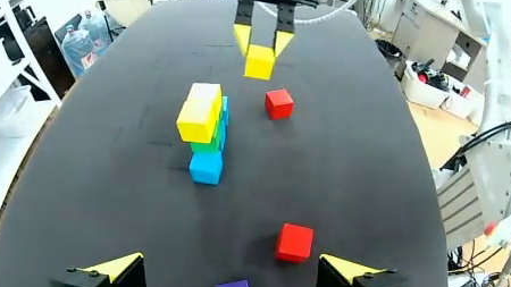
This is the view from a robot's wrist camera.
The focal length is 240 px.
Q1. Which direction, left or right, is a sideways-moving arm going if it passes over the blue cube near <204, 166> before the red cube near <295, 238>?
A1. right

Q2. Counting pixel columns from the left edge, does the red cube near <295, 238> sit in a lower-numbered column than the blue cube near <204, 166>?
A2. no

